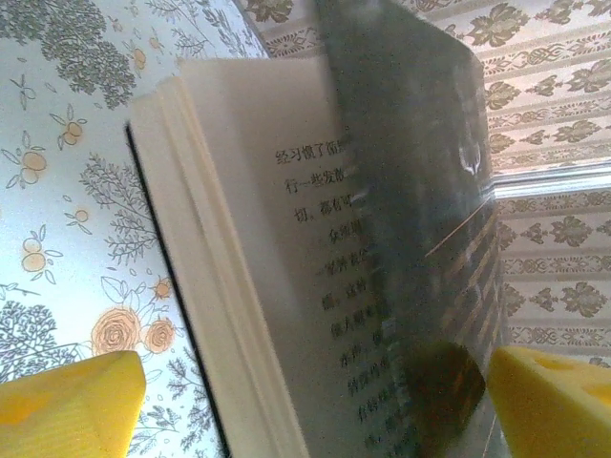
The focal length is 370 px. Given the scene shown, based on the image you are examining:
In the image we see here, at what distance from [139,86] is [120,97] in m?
0.025

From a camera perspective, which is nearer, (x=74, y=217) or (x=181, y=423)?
(x=74, y=217)

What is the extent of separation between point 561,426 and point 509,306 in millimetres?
792

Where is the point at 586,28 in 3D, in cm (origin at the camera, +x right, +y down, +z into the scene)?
(36.6, -26.6, 48.6)

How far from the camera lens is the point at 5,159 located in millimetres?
210

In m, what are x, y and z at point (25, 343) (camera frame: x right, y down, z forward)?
(-0.163, 0.066, 0.212)

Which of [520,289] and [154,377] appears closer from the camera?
[154,377]

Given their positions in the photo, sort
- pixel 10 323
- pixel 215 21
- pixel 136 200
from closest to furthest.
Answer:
1. pixel 10 323
2. pixel 136 200
3. pixel 215 21

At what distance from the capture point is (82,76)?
0.843 feet

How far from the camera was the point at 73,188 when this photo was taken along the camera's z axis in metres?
0.245

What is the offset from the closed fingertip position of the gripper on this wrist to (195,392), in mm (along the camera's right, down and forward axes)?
(-105, 113, 241)

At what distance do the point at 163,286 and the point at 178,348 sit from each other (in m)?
0.057

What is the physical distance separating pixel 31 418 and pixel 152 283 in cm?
25.0

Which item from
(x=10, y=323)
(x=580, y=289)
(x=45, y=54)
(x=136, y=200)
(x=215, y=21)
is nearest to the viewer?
(x=10, y=323)

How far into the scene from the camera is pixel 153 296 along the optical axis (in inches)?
11.79

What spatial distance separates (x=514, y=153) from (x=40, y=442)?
854mm

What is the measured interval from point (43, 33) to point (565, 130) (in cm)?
77.8

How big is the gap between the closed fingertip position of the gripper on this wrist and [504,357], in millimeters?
45

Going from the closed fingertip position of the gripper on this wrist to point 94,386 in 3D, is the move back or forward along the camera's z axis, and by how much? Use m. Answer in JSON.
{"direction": "back", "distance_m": 0.019}

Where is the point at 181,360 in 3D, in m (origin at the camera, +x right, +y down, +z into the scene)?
(-0.111, 0.114, 0.323)

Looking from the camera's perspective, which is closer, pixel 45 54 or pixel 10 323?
pixel 10 323

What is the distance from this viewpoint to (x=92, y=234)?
0.255m

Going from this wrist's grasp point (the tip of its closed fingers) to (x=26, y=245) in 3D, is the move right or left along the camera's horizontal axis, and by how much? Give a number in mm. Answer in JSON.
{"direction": "left", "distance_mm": 168}

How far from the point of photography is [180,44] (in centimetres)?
35.3

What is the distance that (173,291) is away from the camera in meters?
0.320

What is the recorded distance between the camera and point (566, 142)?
70.9 cm

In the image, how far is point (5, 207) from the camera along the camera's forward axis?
208 millimetres
